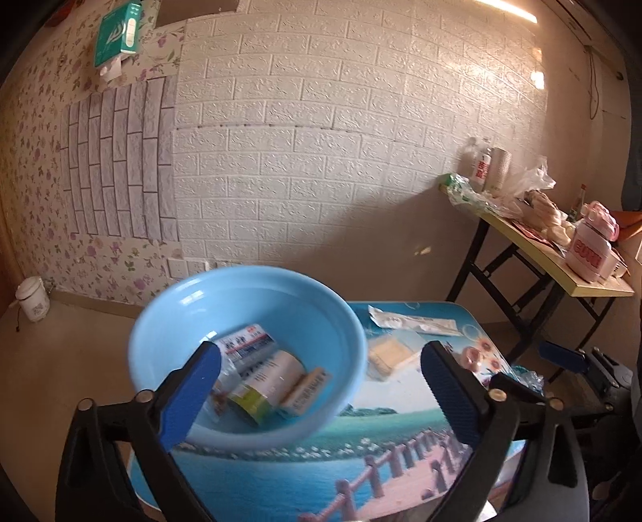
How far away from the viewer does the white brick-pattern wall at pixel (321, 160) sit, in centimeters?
68.4 centimeters
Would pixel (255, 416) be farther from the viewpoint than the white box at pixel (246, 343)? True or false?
false
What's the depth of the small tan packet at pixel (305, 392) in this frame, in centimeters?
23.7 centimeters
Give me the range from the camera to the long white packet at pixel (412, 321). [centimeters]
40.6 centimeters
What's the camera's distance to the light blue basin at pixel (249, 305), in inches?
13.6 inches
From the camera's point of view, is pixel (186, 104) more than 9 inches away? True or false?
true
